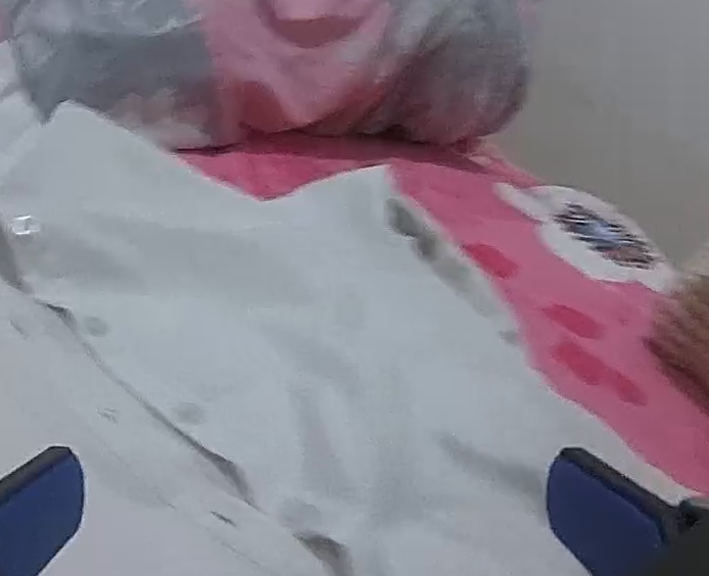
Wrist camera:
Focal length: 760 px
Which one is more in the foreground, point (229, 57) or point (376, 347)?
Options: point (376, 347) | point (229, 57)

point (376, 347)

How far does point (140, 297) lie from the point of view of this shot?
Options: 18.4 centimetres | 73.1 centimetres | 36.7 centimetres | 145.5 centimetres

36.7 centimetres

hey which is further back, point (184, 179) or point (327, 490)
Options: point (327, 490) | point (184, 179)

point (184, 179)

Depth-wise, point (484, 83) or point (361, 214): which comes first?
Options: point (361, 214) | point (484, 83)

point (361, 214)

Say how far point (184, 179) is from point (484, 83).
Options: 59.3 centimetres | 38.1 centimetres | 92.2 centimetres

38.1 centimetres

